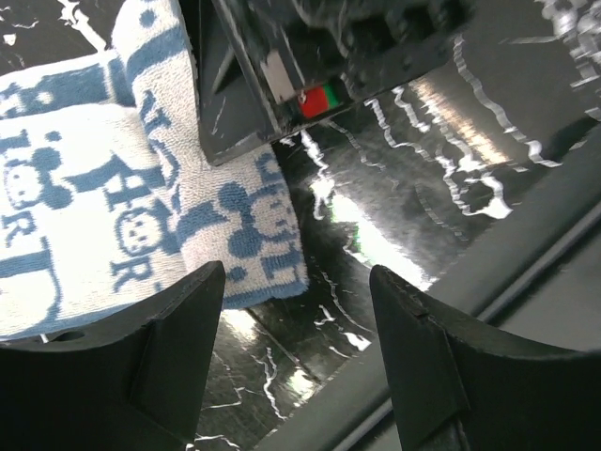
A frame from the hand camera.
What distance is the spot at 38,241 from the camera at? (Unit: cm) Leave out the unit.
19.6

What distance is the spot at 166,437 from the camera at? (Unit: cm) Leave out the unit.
9.1

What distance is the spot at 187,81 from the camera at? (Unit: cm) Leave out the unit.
14.5

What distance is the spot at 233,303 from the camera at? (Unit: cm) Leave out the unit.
15.6

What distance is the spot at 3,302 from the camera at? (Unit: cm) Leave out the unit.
19.7

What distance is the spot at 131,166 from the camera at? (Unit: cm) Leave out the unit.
19.4

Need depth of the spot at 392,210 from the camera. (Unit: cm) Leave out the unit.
20.0

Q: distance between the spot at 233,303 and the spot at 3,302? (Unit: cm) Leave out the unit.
14.0

